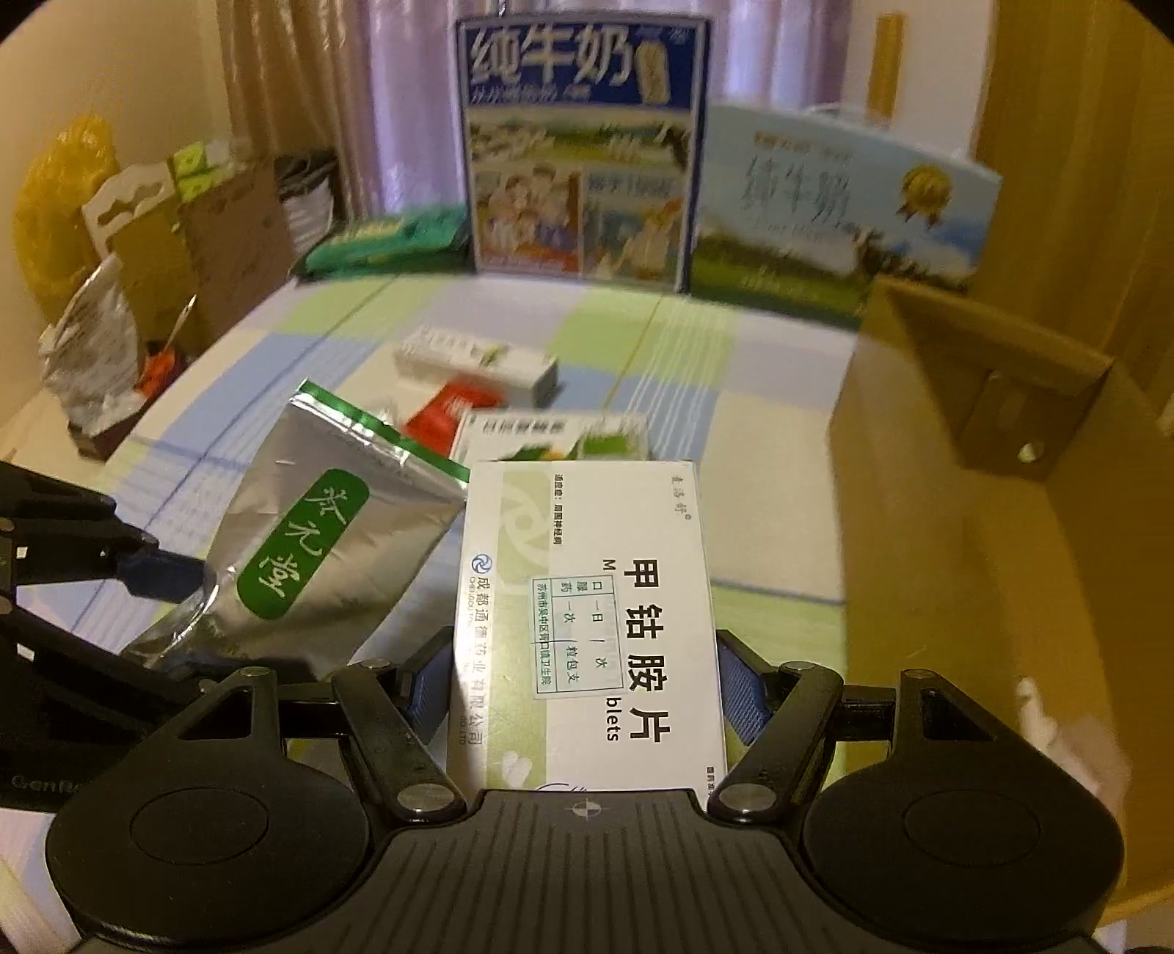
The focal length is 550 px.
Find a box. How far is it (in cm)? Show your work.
Pixel: (585, 647)
Edge pixels: (456, 626), (713, 633)
Span in pixels = √((713 − 456)² + (633 − 626)²) = 257 px
Physical span ≈ 6.1 cm
Distance from the camera = focal length × physical span / span in pixels = 550 × 6.1 / 257 = 13.1 cm
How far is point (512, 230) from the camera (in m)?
0.48
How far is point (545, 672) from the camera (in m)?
0.12
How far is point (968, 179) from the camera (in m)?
0.31
